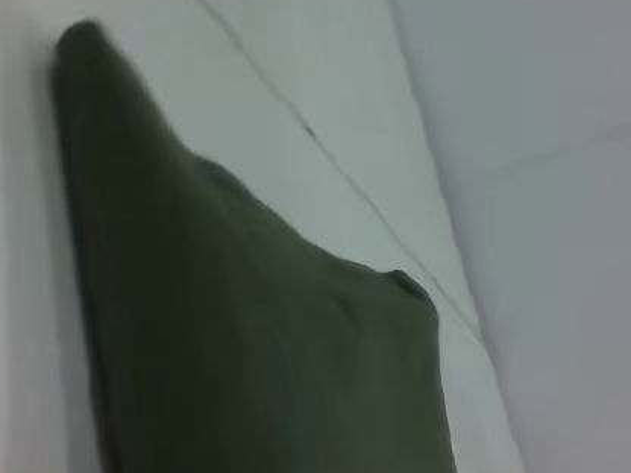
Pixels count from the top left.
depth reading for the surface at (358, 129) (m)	0.761
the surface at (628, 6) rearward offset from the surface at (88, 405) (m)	0.831
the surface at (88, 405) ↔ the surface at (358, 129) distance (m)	0.531
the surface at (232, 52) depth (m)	0.506
